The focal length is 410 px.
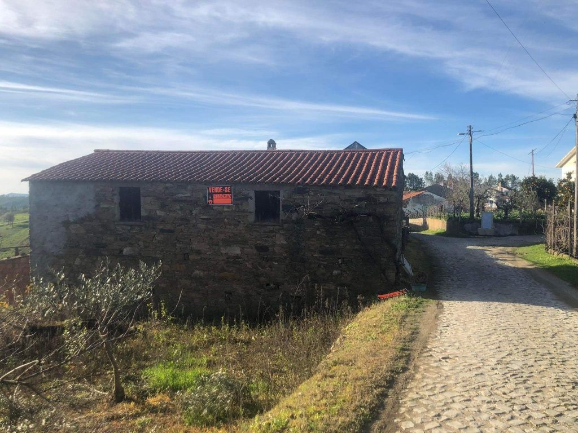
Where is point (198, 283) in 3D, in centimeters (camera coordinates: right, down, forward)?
(-253, 188, 1156)

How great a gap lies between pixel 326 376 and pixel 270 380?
128cm

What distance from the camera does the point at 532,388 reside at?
15.9 ft

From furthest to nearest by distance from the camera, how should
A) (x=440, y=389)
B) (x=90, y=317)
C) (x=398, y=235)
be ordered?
(x=398, y=235) > (x=90, y=317) > (x=440, y=389)

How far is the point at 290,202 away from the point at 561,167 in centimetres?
3319

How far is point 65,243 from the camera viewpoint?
1214 centimetres

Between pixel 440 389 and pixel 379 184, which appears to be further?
pixel 379 184

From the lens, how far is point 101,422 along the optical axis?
216 inches

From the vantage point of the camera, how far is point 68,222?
39.6 ft

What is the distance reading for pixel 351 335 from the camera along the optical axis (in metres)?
7.28

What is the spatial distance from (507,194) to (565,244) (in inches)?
1590

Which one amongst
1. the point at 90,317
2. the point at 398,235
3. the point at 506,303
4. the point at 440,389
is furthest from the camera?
the point at 398,235

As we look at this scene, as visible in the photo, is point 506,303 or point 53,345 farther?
point 506,303

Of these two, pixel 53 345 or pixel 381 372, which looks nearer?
pixel 381 372

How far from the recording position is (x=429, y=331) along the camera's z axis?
23.1 feet

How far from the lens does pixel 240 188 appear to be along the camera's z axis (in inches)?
439

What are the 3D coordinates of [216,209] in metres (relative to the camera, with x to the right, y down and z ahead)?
(-1.99, -0.19, 11.27)

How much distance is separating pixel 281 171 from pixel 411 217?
30.0 metres

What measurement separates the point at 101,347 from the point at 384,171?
310 inches

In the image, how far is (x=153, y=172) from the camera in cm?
1207

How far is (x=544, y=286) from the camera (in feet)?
36.5

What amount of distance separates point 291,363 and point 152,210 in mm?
6778

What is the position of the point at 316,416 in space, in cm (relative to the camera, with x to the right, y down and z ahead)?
(27, 201, 412)
